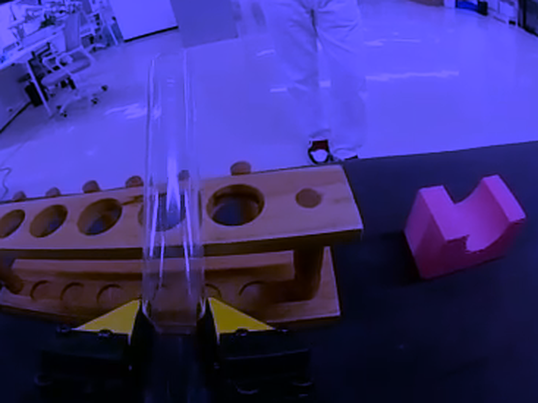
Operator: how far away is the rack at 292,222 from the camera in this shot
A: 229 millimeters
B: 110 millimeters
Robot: B
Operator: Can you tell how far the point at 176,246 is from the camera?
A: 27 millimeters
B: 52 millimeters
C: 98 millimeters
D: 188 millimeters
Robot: C
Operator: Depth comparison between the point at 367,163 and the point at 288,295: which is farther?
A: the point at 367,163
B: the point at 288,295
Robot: A
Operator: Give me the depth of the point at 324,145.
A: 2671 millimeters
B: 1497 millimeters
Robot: B
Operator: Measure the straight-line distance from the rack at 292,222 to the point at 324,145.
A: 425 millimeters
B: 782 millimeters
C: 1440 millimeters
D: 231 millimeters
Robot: C
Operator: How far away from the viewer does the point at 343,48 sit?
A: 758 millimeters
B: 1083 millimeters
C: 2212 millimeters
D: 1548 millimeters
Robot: B
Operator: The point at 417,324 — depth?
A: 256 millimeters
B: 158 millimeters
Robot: B
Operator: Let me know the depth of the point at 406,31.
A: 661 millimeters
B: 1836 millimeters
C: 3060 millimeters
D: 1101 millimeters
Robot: C
